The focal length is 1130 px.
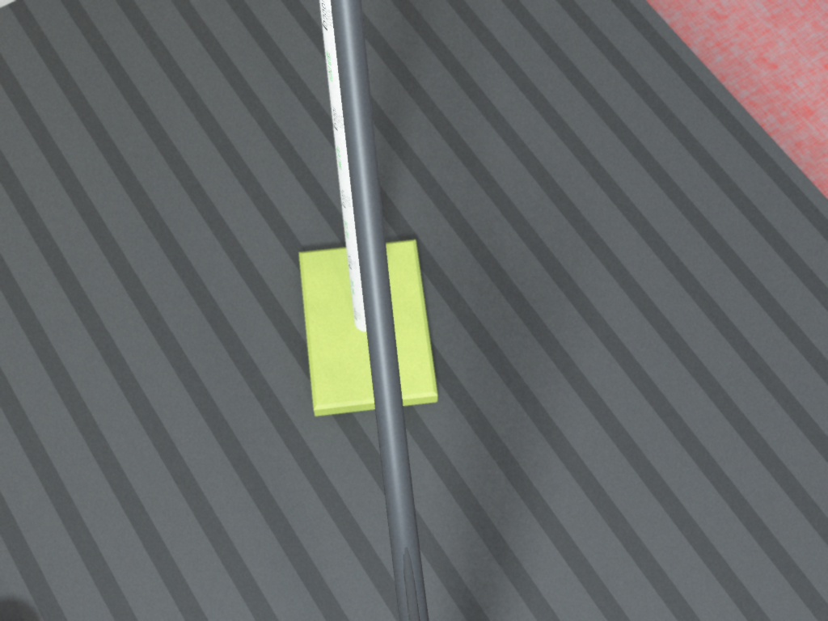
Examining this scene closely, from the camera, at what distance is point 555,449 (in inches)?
25.84

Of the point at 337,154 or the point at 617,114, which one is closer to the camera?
the point at 337,154

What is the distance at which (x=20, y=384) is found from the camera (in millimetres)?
671

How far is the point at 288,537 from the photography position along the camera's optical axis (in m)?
0.635

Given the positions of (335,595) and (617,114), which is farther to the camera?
(617,114)

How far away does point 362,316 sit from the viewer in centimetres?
65.0

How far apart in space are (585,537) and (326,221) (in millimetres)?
251

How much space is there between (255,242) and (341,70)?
0.399 meters

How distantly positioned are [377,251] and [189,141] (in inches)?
17.27

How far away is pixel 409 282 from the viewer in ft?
2.240

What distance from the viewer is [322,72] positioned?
30.01 inches

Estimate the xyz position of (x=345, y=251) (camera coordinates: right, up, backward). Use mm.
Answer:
(-42, 36, -691)

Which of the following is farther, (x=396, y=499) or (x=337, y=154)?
(x=337, y=154)

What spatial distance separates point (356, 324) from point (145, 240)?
0.150 meters

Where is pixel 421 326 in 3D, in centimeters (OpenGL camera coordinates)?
(0.5, -0.9, -67.1)

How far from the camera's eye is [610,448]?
657 millimetres

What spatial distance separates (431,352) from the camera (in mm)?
666

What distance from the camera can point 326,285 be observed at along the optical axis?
2.237ft

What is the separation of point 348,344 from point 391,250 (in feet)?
0.218

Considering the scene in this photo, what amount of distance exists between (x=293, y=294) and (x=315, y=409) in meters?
0.082

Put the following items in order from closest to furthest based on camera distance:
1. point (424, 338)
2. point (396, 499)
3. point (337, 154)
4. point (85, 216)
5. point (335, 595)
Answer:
point (396, 499) → point (337, 154) → point (335, 595) → point (424, 338) → point (85, 216)

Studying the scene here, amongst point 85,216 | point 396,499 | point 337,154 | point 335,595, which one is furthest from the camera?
point 85,216

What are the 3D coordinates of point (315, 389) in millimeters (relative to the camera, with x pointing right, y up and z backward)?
(-57, -46, -655)
